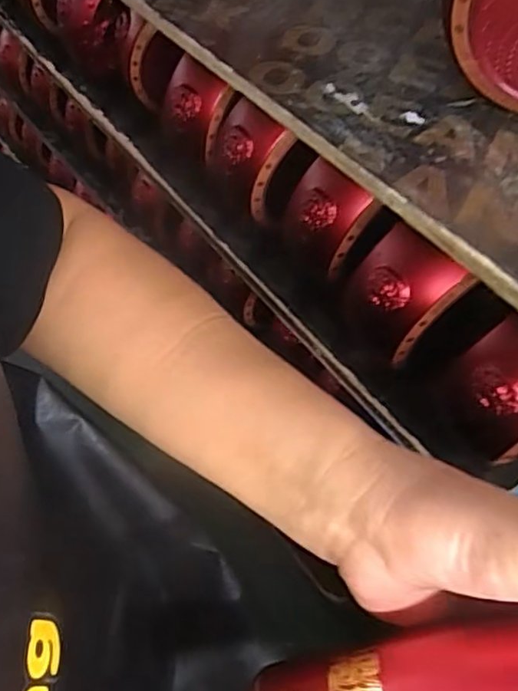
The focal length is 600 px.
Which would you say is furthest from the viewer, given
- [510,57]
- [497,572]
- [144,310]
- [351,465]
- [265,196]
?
[265,196]

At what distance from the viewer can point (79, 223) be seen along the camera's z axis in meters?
0.295

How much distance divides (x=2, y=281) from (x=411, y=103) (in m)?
0.253

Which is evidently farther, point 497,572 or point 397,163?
point 397,163

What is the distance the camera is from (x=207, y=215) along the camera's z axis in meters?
0.520

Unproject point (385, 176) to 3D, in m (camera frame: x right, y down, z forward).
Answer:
(0.063, -0.090, 0.321)

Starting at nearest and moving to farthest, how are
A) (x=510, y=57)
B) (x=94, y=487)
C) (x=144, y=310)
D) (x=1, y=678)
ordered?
(x=1, y=678) → (x=144, y=310) → (x=510, y=57) → (x=94, y=487)

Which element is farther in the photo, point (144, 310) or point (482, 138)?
point (482, 138)

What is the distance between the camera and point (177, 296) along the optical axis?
282 mm

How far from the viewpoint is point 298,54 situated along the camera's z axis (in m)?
0.373

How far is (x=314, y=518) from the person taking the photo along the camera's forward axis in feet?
0.807

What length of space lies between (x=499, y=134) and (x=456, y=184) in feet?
0.154

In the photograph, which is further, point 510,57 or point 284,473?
point 510,57

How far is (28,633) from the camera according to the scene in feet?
0.641

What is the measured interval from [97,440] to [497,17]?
0.311 m

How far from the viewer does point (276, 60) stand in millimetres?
367

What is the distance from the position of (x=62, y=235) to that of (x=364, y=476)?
0.178m

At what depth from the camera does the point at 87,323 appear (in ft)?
0.907

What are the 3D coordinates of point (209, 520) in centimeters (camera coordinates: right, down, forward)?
(-3.6, 10.8, 38.4)

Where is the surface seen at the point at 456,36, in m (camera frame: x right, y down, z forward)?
(0.100, -0.163, 0.320)

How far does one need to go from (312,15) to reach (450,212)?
0.605ft

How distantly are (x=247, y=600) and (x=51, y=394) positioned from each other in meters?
0.179

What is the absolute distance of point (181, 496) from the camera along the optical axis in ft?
1.248
